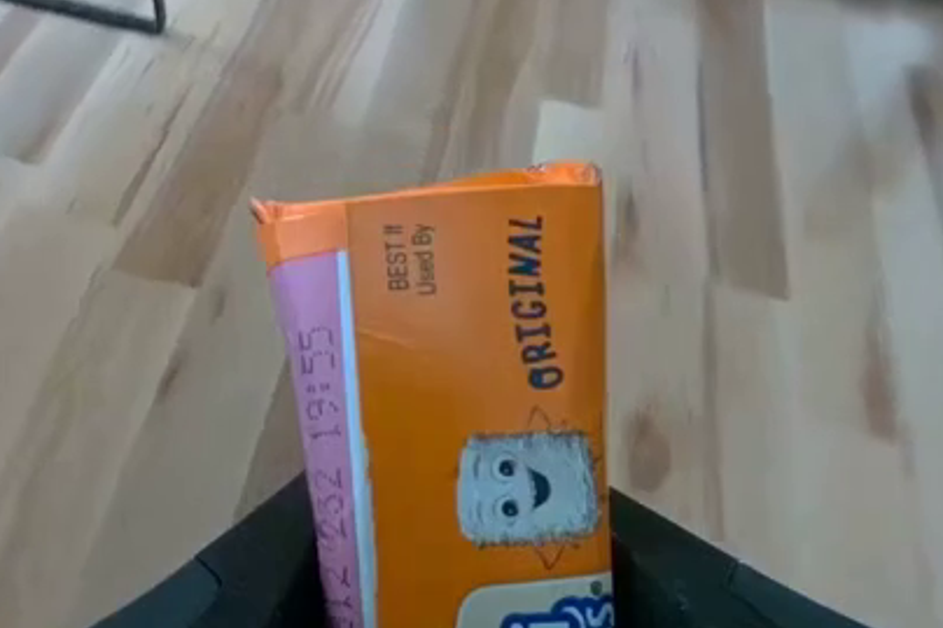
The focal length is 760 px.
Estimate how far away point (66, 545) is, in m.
0.264
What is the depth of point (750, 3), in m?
0.484
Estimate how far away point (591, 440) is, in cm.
7.4
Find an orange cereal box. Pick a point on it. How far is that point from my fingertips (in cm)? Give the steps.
Where the fingertips would meet: pixel (453, 503), depth: about 11.0 cm
Orange cereal box: pixel (437, 281), depth: about 7.4 cm
Forward = object depth - fingertip depth = 7.4 - 11.0 = -3.6 cm
Right of the fingertips: about -0.5 cm
Down from the fingertips: about -2.8 cm
Total distance = sqrt(forward^2 + right^2 + down^2) = sqrt((-3.6)^2 + (-0.5)^2 + (-2.8)^2) = 4.6 cm
